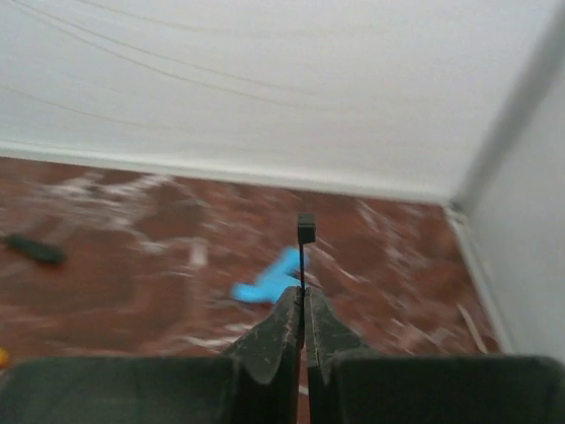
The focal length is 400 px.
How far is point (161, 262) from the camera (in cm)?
47.6
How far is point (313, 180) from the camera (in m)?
0.62
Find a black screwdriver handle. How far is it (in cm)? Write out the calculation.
Position in the image: (44, 253)
Endpoints: (4, 240), (64, 259)
Size in pixels = sqrt((64 - 4)^2 + (259 - 240)^2) = 63 px
Real size: about 7.3 cm
Depth = focal length * real size / size in pixels = 400 * 7.3 / 63 = 46.3 cm
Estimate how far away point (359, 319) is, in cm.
46.5
